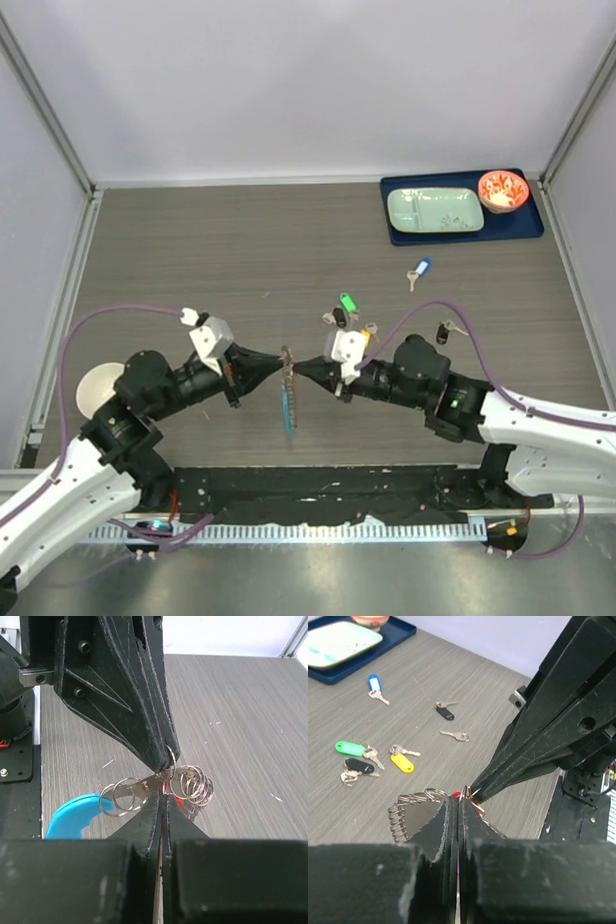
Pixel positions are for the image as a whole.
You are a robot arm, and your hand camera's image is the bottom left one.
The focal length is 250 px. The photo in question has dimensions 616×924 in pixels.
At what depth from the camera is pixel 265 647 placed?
747 millimetres

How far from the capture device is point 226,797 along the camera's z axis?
40.6 cm

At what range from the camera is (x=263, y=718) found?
536mm

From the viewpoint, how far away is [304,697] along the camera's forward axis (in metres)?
0.611

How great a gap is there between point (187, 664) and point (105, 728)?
51.6 cm

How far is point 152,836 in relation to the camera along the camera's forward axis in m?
0.083

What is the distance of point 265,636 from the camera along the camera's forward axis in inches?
28.18

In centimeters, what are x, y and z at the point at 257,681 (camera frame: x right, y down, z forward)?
(26.1, -22.4, 61.7)

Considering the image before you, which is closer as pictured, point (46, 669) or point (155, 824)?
point (155, 824)

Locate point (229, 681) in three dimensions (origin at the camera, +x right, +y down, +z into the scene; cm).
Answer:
(18.2, -21.5, 59.6)

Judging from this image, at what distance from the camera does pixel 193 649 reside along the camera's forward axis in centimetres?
70.0

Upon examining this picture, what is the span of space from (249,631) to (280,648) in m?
0.147

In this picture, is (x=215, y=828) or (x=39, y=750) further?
(x=39, y=750)

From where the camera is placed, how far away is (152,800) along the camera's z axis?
0.420 feet

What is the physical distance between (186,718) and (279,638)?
488mm

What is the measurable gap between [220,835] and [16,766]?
0.316 m

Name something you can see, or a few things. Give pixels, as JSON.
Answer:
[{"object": "red-headed key", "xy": [179, 802]}]

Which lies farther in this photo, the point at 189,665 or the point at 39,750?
the point at 189,665
